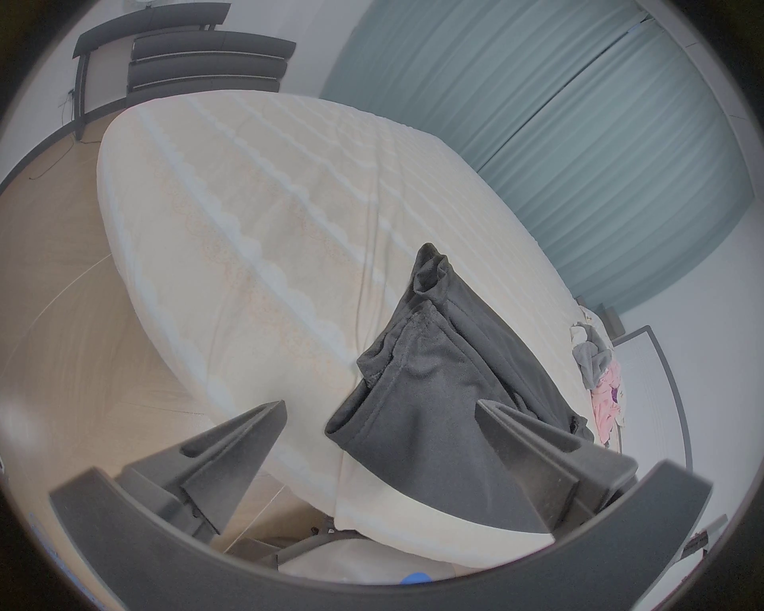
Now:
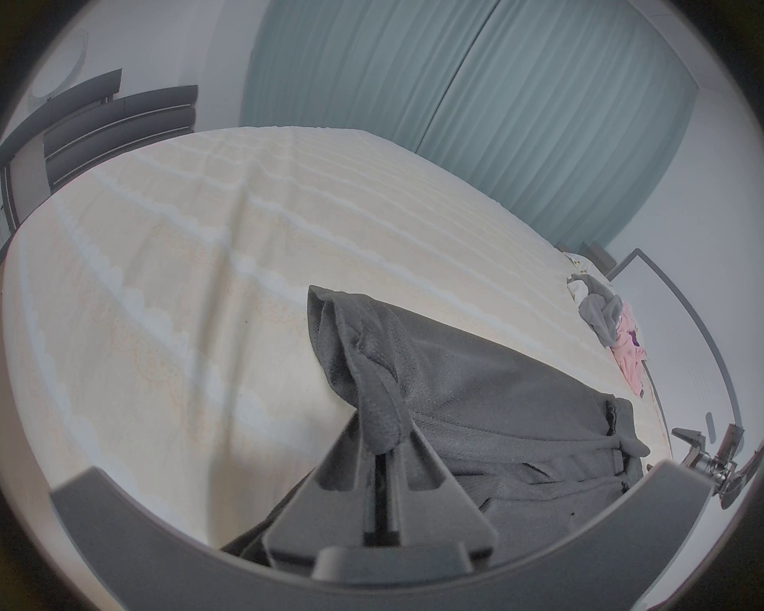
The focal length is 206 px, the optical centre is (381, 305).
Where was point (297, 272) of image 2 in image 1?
[409, 239]
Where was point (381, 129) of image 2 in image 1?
[452, 140]
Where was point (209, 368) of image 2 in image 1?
[371, 267]
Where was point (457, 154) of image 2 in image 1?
[513, 186]
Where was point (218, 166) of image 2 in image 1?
[348, 142]
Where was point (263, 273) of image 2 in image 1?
[393, 232]
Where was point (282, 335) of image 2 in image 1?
[405, 268]
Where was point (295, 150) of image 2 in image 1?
[395, 147]
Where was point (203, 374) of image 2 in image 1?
[368, 269]
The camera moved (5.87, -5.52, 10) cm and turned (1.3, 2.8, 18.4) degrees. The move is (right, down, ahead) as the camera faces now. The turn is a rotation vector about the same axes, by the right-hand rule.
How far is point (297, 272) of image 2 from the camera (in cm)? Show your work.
Same point in image 1: (409, 239)
Lens distortion: small
Corrected for the turn = (409, 239) rotated by (-1.3, -2.8, -18.4) degrees = (378, 240)
Shift in x = 378 − 297 = 81 px
Pixels from centre = 378 − 381 = -3 px
Depth = (focal length × move right − pixels from centre × move ahead) / shift = (206 × 5.87 − (-3) × 10) / 81 = (1209.22 − (-30)) / 81 = 1239.22 / 81 = 15.3 cm
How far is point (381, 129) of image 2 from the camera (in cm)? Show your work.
Same point in image 1: (452, 140)
Lens distortion: too large to triangulate
Estimated depth ≈ 115.1 cm
